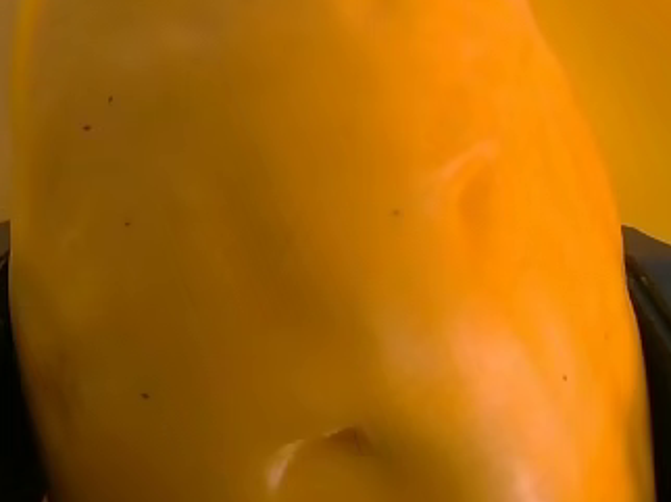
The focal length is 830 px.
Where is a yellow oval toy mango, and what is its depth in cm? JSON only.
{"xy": [330, 334], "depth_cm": 5.8}
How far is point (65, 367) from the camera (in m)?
0.07
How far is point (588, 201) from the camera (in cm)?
6.9
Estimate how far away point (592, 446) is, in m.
0.06
